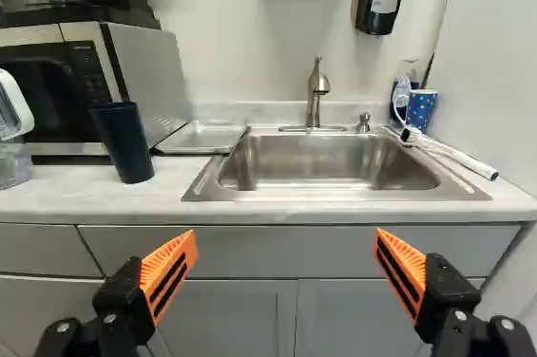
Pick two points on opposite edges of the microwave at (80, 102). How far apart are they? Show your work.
True size ≈ 28.6 cm
Endpoints: (77, 23), (83, 154)
Size in pixels = sqrt((83 - 77)^2 + (154 - 23)^2) = 131 px
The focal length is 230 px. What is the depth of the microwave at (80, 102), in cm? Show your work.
Depth = focal length * true size / size in pixels = 230 * 28.6 / 131 = 50.2 cm
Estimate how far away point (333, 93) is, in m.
0.851
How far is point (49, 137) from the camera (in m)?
0.531
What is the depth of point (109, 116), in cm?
41.3
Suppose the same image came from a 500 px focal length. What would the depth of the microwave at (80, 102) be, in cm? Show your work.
Depth = focal length * true size / size in pixels = 500 * 28.6 / 131 = 109.2 cm
